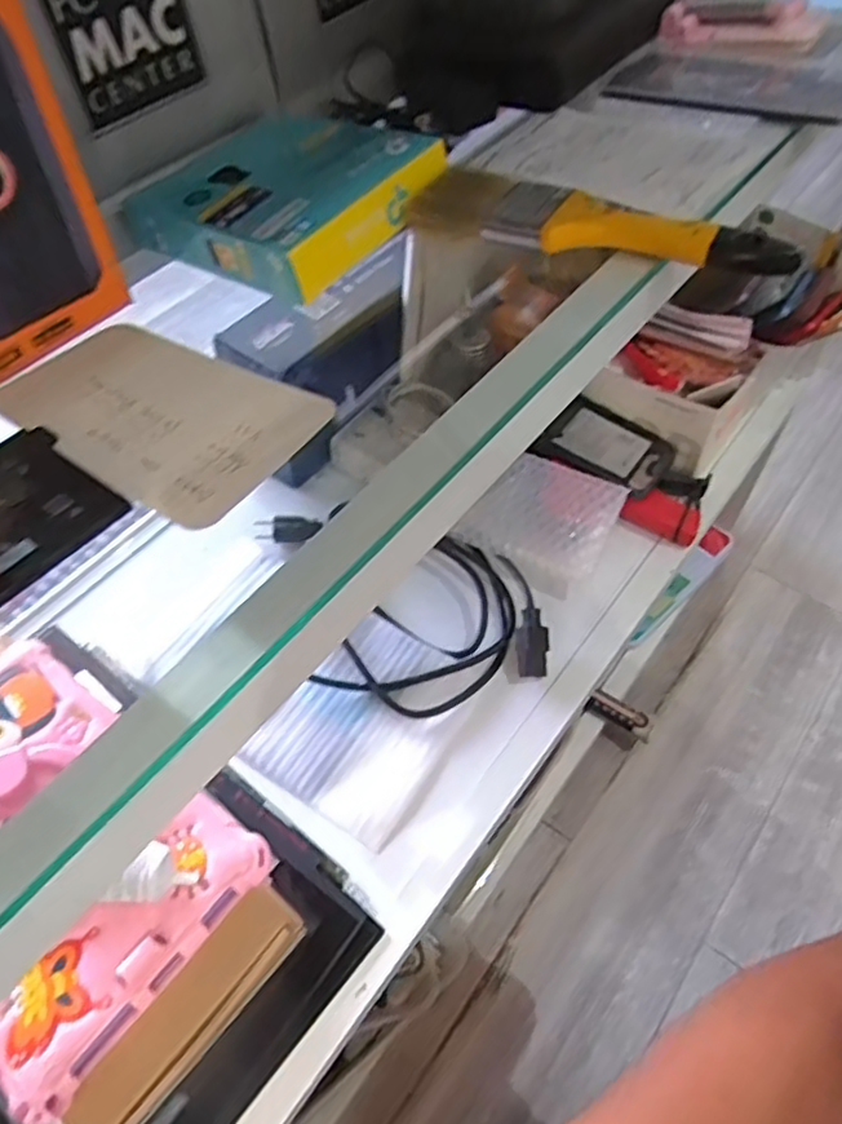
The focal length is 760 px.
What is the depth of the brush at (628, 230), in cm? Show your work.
Opposite edges: (416, 194), (798, 268)
Real size across the line of sight ≈ 20.0 cm
Size in the image = √((798 - 416)² + (268 - 194)²) = 389 px
Distance from the camera = focal length × real size / size in the image = 760 × 20.0 / 389 = 39.1 cm
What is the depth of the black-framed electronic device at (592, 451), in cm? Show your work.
Opposite edges: (551, 423), (660, 480)
Real size across the line of sight ≈ 10.7 cm
Size in the image = √((660 - 551)² + (480 - 423)²) = 123 px
Distance from the camera = focal length × real size / size in the image = 760 × 10.7 / 123 = 66.1 cm
